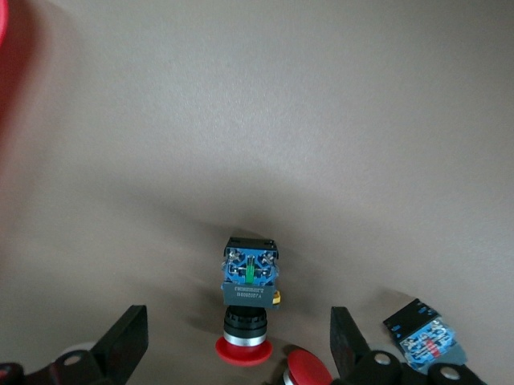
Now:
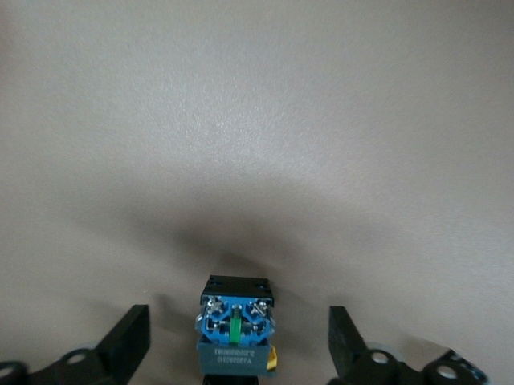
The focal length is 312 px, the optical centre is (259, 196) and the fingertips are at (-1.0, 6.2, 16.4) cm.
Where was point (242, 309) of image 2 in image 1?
[255, 258]
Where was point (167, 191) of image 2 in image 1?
[197, 173]
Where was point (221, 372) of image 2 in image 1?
[239, 304]
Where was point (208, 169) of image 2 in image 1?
[229, 156]
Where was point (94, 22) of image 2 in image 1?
[144, 44]
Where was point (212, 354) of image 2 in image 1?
[233, 290]
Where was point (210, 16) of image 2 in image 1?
[231, 37]
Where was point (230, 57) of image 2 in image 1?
[246, 69]
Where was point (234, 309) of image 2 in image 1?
[249, 258]
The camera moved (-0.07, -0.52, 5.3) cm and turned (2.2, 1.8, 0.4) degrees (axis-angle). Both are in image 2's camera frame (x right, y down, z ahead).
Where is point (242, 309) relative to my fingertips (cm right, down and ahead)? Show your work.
In image 1: (255, 258)
Lens distortion: small
Corrected for the turn = (255, 258) rotated by (-2.2, -1.8, -0.4) degrees = (246, 271)
Parallax in y = 271 - 309 = -38 px
Pixels from centre = 271 - 196 = 75 px
Depth = (focal length · move down - pixels from centre · move ahead) / parallax = (312 · (-0.52) - 75 · 5.3) / (-38) = (-162.24 - 397.5) / (-38) = -559.74 / (-38) = 14.7 cm
Right of the camera = (x - centre x) · depth / focal length = (242 - 259) · 14.7 / 312 = -0.8 cm
Down from the camera = (y - centre y) · depth / focal length = (309 - 196) · 14.7 / 312 = 5.3 cm
From the fingertips = (right, down, depth) - fingertips = (-0.8, 5.3, 14.7) - (-1.0, 6.2, 16.4) = (0.2, -0.9, -1.7) cm
If I closed now, would that point be between the fingertips? maybe
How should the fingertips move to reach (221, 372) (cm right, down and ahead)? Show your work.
In image 1: (239, 304)
Lens distortion: small
Corrected for the turn = (239, 304) rotated by (-2.2, -1.8, -0.4) degrees = (230, 318)
Parallax in y = 318 - 372 = -54 px
Pixels from centre = 318 - 196 = 122 px
Depth = (focal length · move down - pixels from centre · move ahead) / parallax = (312 · (-0.52) - 122 · 5.3) / (-54) = (-162.24 - 646.6) / (-54) = -808.84 / (-54) = 15.0 cm
Right of the camera ≈ -1.9 cm
Down from the camera ≈ 8.6 cm
From the fingertips = (right, down, depth) - fingertips = (-1.9, 8.6, 15.0) - (-1.0, 6.2, 16.4) = (-0.9, 2.4, -1.4) cm
If I closed now, would that point be between the fingertips? no
